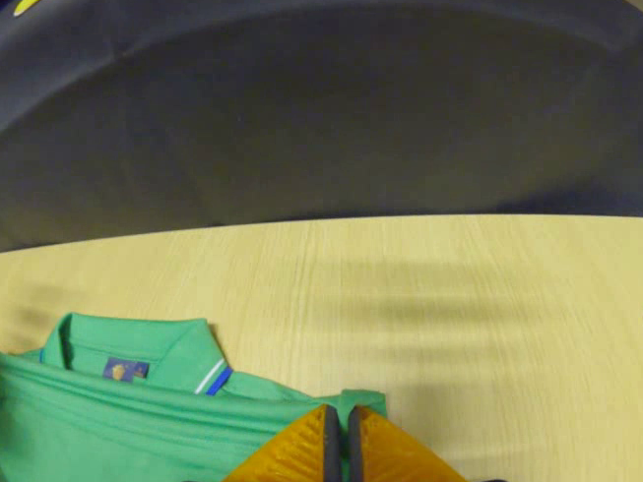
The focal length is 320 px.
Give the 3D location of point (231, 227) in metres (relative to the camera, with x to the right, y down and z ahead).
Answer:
(-0.083, -0.015, 0.284)

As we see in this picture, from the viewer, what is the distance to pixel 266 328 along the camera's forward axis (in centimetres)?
19.8

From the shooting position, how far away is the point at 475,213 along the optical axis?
26.3 centimetres

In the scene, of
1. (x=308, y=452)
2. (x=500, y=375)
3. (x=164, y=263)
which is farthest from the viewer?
(x=164, y=263)

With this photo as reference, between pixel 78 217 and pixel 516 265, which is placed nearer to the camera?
pixel 516 265

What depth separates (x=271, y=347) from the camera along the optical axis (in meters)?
0.186

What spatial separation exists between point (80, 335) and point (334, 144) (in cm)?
26.6

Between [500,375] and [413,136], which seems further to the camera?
[413,136]

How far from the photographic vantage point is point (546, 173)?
214mm

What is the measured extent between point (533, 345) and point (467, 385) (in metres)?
0.057

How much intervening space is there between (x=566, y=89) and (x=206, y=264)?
0.323 m

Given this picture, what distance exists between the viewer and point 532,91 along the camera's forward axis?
0.522 feet

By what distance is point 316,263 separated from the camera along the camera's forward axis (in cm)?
23.8

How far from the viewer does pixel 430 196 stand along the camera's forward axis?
0.823 feet

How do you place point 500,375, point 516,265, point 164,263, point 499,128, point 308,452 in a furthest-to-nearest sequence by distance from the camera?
point 164,263, point 516,265, point 499,128, point 500,375, point 308,452

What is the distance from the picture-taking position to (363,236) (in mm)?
256

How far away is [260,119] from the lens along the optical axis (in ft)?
0.655

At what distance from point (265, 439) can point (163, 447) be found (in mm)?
67

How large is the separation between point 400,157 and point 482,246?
104 millimetres

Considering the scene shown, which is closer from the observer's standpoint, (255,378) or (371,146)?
(255,378)

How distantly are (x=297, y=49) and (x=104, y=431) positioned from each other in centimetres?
30.1

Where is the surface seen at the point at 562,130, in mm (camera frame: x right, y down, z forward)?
(182, -105, 177)

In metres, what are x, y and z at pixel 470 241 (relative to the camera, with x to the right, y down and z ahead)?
(0.121, -0.002, 0.238)
